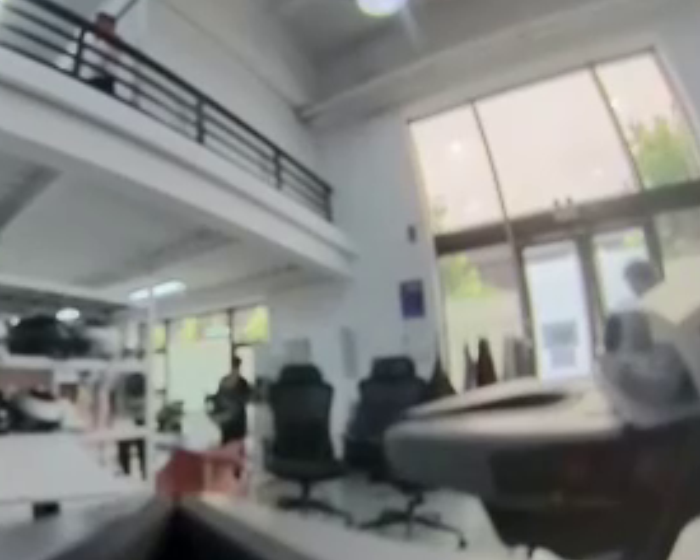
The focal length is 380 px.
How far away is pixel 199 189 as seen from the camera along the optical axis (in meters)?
2.570

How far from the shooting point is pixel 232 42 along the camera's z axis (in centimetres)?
376.9

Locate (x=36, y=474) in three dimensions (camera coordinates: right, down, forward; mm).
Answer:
(-874, 605, 787)

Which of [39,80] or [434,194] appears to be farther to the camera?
[434,194]

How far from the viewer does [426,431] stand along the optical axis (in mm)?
169

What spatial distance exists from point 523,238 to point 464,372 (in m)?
1.688

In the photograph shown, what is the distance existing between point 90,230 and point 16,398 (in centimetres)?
208.7

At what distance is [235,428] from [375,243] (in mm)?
2864

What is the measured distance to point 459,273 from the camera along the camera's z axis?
4998 mm

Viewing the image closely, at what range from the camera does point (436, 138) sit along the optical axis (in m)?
5.261

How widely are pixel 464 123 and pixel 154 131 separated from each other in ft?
13.818

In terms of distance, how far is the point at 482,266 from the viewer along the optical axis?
493.3cm

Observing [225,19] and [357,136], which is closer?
[225,19]

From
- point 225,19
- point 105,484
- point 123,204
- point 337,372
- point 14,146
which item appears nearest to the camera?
point 105,484

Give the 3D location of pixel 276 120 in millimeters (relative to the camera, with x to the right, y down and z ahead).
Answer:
(-806, -1999, 4677)

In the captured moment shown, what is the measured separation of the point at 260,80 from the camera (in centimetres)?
447.2

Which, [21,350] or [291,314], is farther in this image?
[291,314]

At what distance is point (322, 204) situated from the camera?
520.7 centimetres

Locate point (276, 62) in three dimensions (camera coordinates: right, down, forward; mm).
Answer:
(-734, -2760, 4583)

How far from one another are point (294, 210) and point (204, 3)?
239.9cm

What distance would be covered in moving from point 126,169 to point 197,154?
2.032 feet

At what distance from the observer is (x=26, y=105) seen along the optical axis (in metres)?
1.365

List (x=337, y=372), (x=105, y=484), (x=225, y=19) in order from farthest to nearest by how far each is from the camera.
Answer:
(x=337, y=372)
(x=225, y=19)
(x=105, y=484)
